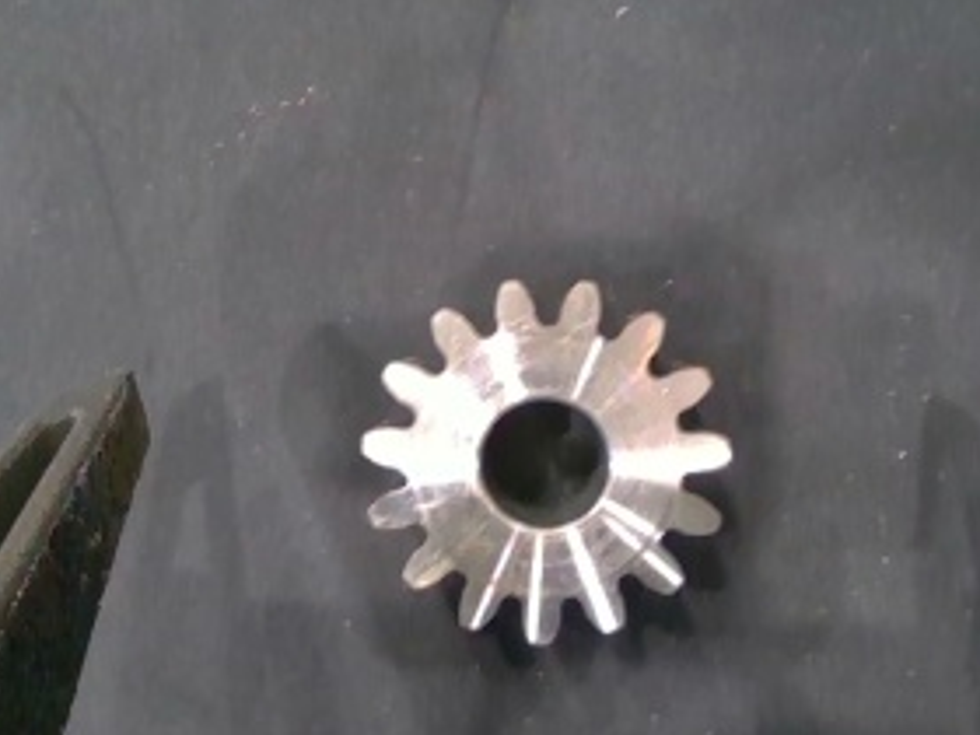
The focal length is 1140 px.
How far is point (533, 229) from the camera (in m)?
0.152
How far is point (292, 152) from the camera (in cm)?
15.2
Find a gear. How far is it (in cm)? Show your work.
Location: (544, 456)
Edges: (408, 479), (720, 434)
Size in pixels = sqrt((720 - 408)^2 + (479 - 434)^2) = 315 px
Actual size: about 3.6 cm
Distance from the camera = focal length * actual size / size in pixels = 1140 * 3.6 / 315 = 13.0 cm
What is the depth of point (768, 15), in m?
0.149
